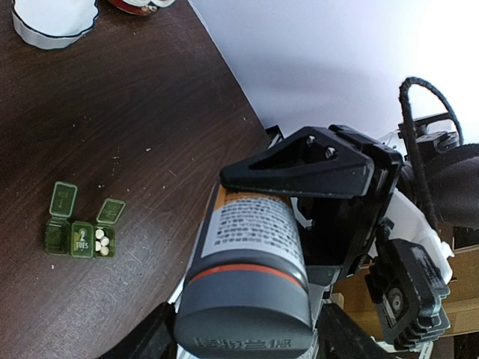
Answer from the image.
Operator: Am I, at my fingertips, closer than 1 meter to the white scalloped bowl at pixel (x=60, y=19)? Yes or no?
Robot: yes
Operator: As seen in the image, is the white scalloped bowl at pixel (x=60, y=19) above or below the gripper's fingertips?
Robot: above
